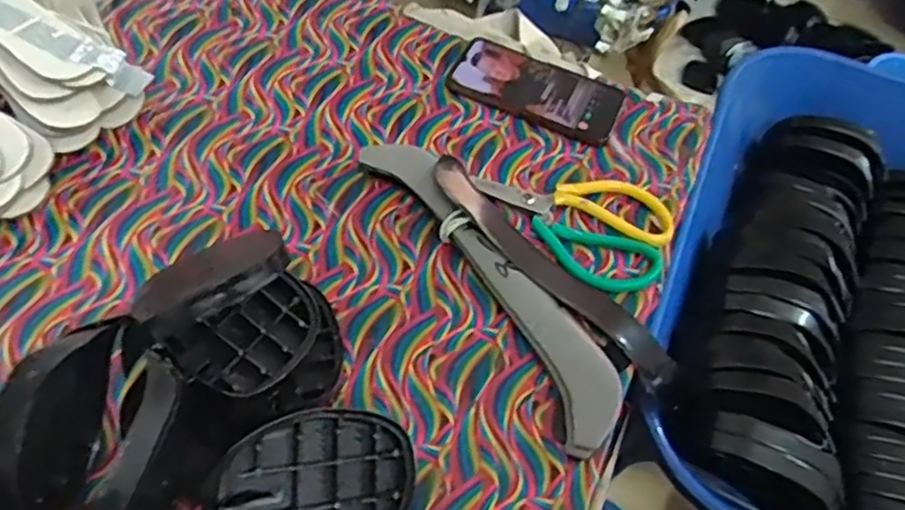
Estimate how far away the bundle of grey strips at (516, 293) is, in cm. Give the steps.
Edges: (400, 144), (610, 437)
True size parallel to the image plane ≈ 27.7 cm
Size in pixels = sqrt((610 - 400)^2 + (437 - 144)^2) = 360 px
Focal length ≈ 680 px
Depth = focal length * true size / size in pixels = 680 * 27.7 / 360 = 52.3 cm
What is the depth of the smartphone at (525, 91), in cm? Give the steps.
Edges: (459, 61), (615, 121)
True size parallel to the image plane ≈ 15.9 cm
Size in pixels = sqrt((615 - 459)^2 + (121 - 61)^2) = 167 px
Depth = focal length * true size / size in pixels = 680 * 15.9 / 167 = 64.7 cm
